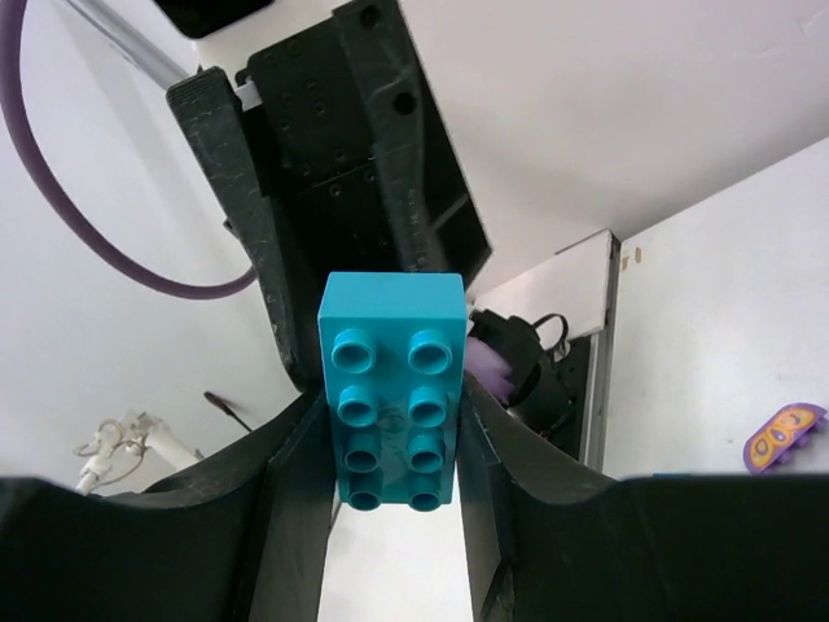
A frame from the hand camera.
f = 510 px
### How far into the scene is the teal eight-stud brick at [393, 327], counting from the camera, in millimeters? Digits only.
112

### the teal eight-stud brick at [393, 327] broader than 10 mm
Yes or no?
yes

